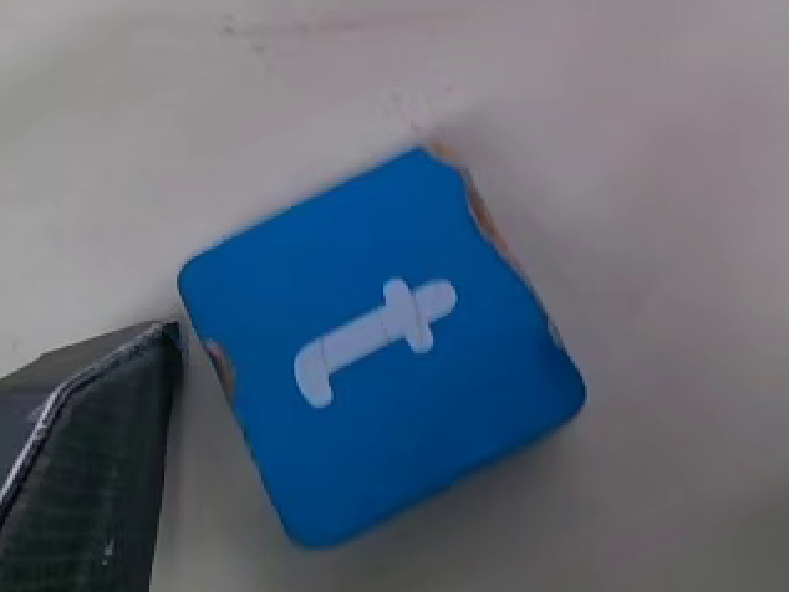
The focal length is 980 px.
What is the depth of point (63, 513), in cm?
7.0
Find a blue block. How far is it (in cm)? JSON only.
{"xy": [392, 359], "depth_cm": 9.3}
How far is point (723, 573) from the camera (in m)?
0.095
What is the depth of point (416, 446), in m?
0.091
